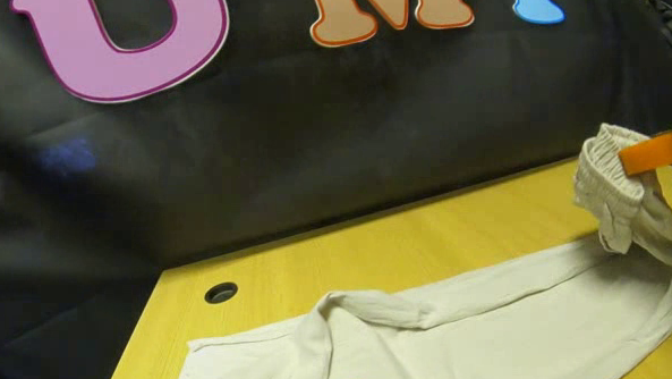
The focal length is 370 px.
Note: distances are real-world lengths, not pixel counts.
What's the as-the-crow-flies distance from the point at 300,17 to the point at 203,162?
28.1 centimetres.
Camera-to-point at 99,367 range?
49.1 centimetres.
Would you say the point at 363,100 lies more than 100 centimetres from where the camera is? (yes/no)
No.
